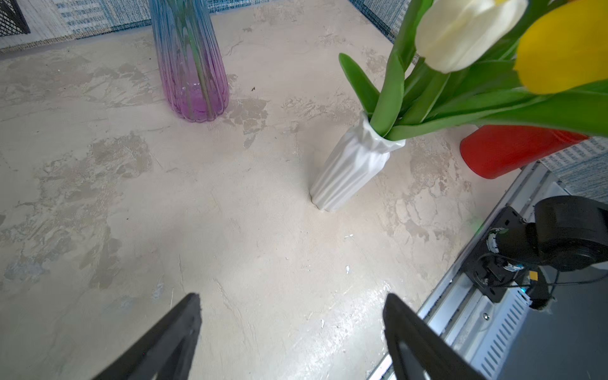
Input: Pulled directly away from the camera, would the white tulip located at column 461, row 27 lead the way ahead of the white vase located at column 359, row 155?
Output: no
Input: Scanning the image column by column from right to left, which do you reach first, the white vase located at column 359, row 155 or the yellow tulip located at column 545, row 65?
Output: the yellow tulip
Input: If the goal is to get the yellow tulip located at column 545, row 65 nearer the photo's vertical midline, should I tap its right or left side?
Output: right
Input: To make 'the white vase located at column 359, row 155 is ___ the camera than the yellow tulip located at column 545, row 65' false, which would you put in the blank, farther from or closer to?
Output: closer to
